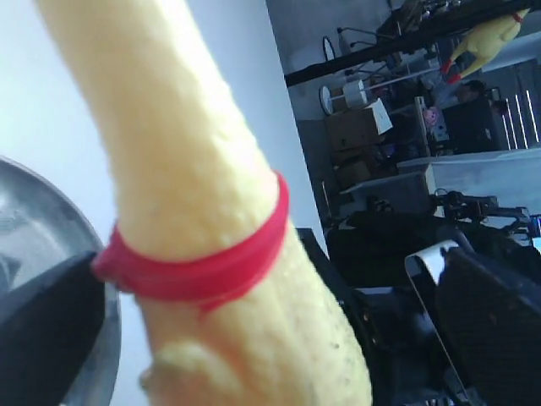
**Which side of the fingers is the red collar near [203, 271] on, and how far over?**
0.016 m to the left

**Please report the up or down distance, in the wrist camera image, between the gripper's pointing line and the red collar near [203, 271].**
0.024 m up

